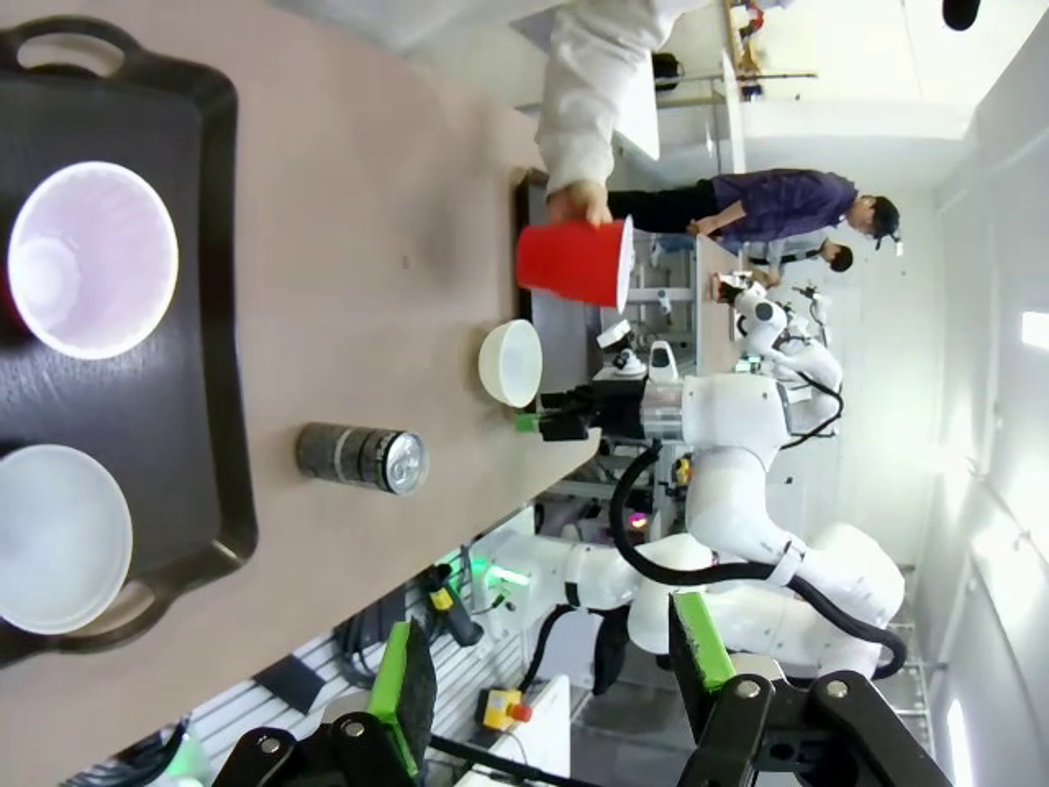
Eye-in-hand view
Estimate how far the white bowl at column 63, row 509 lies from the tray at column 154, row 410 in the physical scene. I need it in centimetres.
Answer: 11.1 cm
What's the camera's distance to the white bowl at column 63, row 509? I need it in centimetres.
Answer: 31.8 cm
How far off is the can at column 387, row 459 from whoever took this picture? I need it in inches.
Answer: 19.6 in
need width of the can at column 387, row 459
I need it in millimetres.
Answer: 53 mm
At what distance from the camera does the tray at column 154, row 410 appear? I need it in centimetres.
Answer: 40.3 cm
